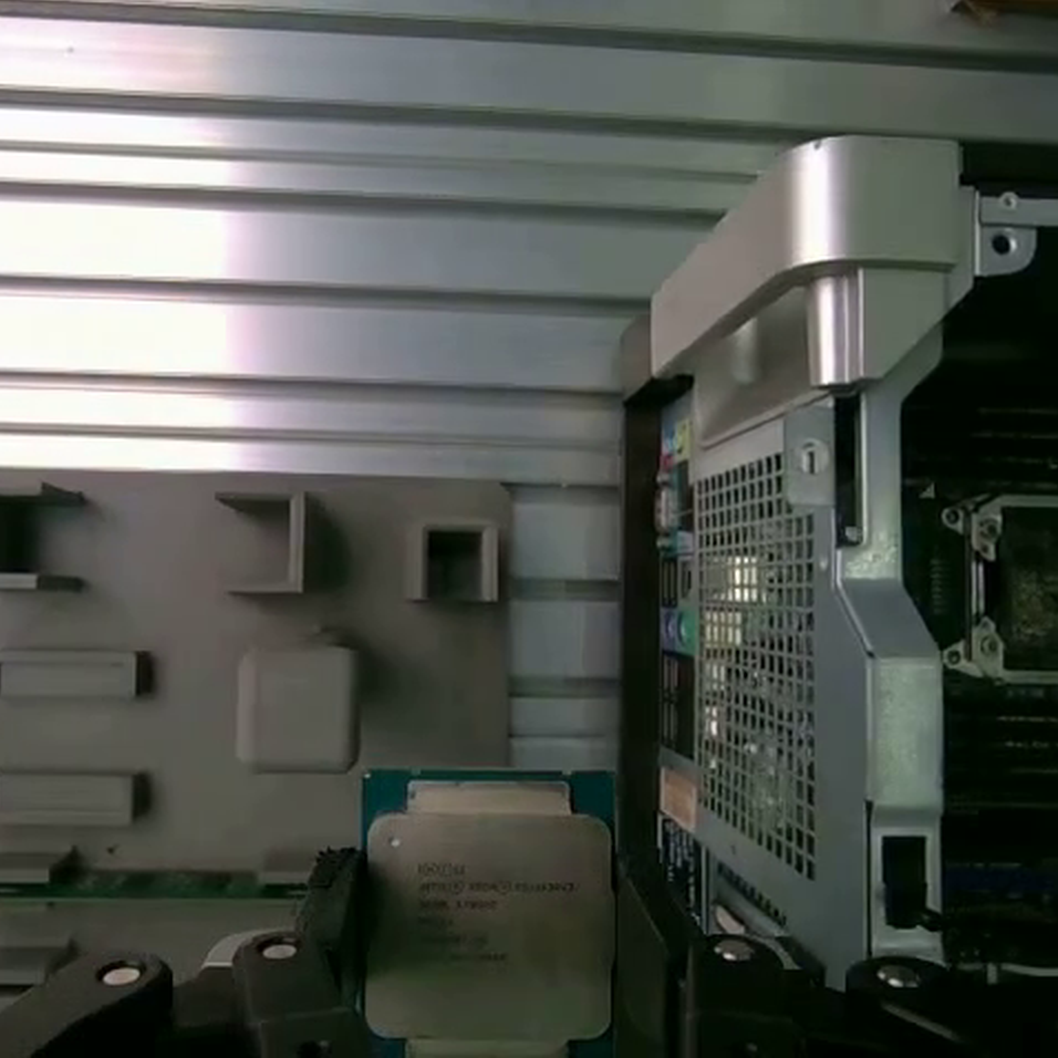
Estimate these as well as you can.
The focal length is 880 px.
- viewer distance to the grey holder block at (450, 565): 34.3 cm
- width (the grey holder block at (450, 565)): 3.3 cm
